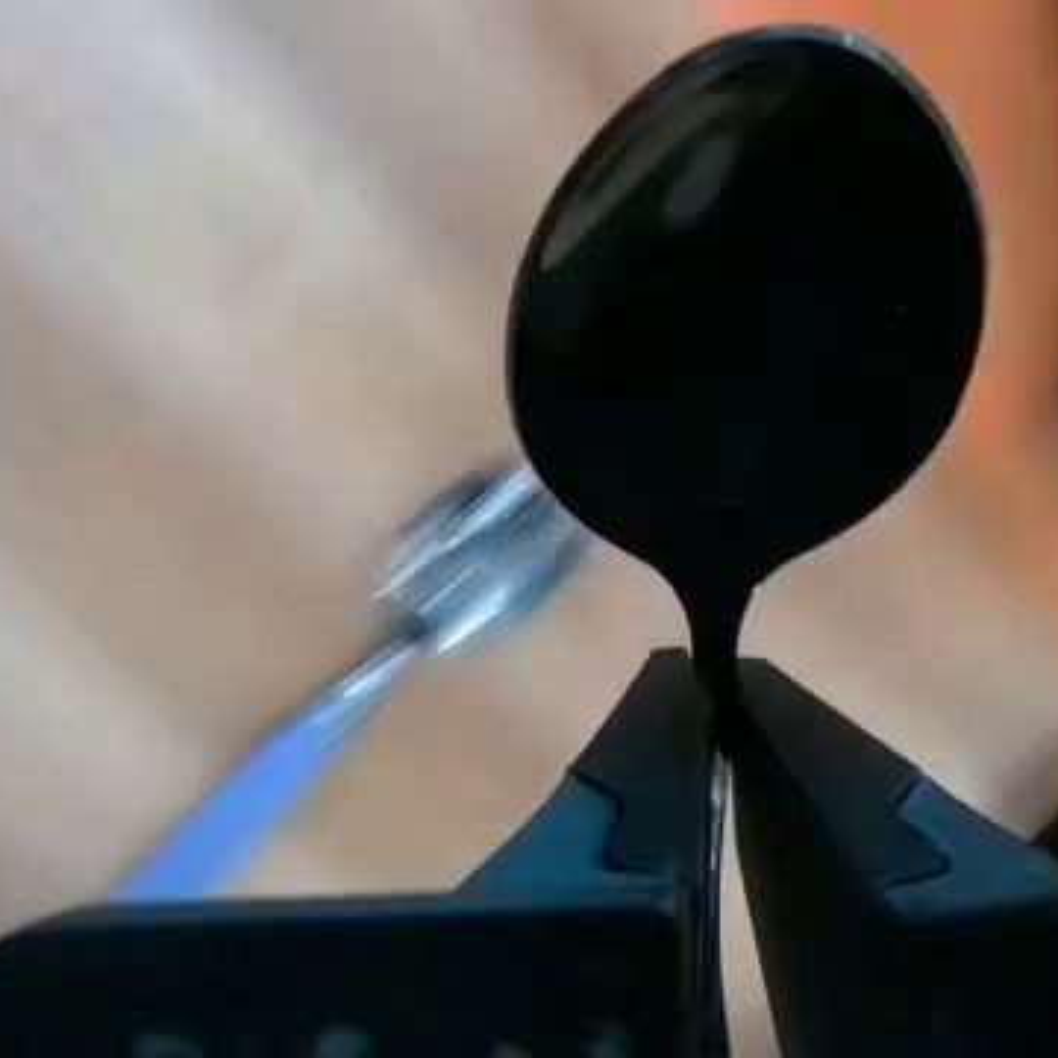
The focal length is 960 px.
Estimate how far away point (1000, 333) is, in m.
0.223
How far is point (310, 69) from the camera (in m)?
0.189
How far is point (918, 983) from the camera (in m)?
0.054
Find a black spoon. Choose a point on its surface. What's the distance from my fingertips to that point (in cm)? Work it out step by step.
Where the fingertips would meet: at (738, 694), depth ≈ 10.9 cm
Black spoon: at (745, 280), depth ≈ 8.7 cm
Forward = object depth - fingertip depth = 8.7 - 10.9 = -2.2 cm
Right of the fingertips ≈ -0.1 cm
Down from the fingertips ≈ -4.1 cm
Straight-line distance = √(forward² + right² + down²) = √((-2.2)² + (-0.1)² + (-4.1)²) = 4.7 cm
